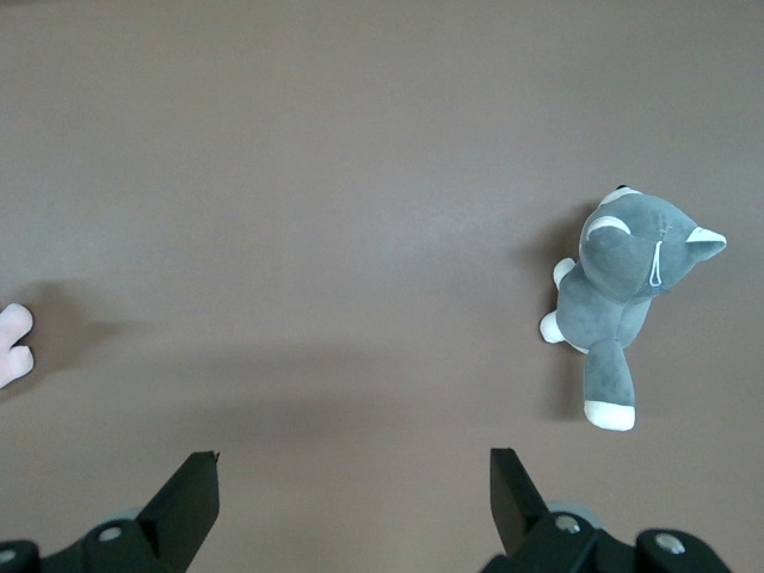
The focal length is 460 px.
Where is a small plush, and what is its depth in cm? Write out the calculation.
Position in the image: (17, 361)
Edge pixels: (16, 305), (16, 379)
Size in pixels = 379 − 305 = 74 px
Real size ≈ 9.4 cm
Depth = focal length × real size ÷ size in pixels = 460 × 9.4 ÷ 74 = 58.4 cm
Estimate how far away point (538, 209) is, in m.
0.609
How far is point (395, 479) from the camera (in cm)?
61.9
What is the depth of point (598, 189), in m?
0.609
